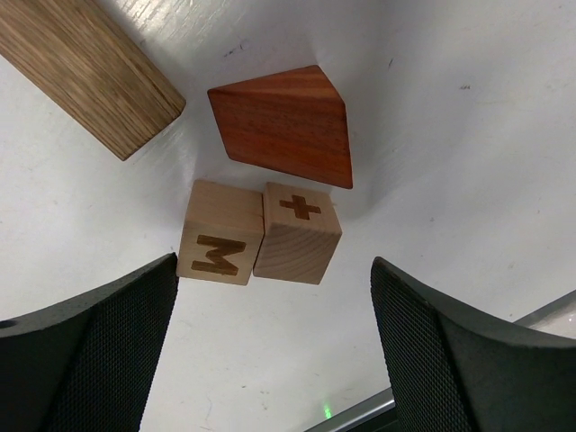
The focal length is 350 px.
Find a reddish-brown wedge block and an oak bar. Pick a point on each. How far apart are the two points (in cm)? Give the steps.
Reddish-brown wedge block: at (286, 126), depth: about 11.2 cm
Oak bar: at (86, 68), depth: about 10.8 cm
Offset across the image: about 6.4 cm
Depth offset = 11.2 - 10.8 = 0.4 cm
Straight-line distance = sqrt(offset across the image^2 + depth offset^2) = sqrt(6.4^2 + 0.4^2) = 6.4 cm
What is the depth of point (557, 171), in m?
0.163
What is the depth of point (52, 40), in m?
0.103
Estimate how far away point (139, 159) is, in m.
0.142
